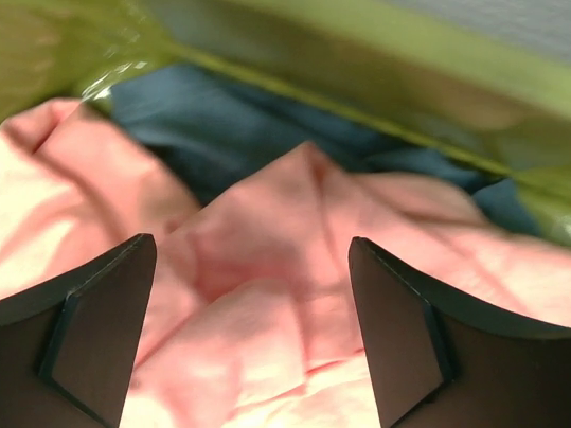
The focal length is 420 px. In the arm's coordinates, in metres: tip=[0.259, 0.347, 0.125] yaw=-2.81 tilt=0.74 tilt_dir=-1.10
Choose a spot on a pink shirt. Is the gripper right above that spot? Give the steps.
Pink shirt: pixel (266, 290)
Where the gripper would land: (256, 230)
Error right in the image ≈ 0.005 m
Error up in the image ≈ -0.021 m
Image right, in the arm's axes = (cos(yaw), sin(yaw)) = (cos(-2.81), sin(-2.81)) = (-0.946, -0.326)
Image up, in the arm's axes = (-sin(yaw), cos(yaw)) = (0.326, -0.946)
Move = error right × image right + error up × image up = 0.005 × (-0.946, -0.326) + (-0.021) × (0.326, -0.946) = (-0.012, 0.018) m
Goal = tip + move = (0.259, 0.347) + (-0.012, 0.018) = (0.247, 0.365) m
Distance to move = √((-0.012)² + 0.018²) = 0.022 m
Lined up (within 0.02 m)? 0.022 ≥ 0.02, so no
